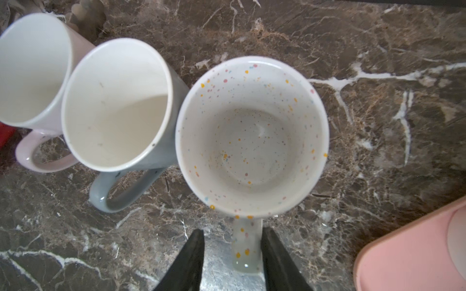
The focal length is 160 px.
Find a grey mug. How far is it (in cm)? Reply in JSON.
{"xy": [116, 105], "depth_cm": 13.5}
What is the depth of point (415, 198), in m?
0.156
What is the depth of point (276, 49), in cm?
19.6
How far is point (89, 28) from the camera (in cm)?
23.4
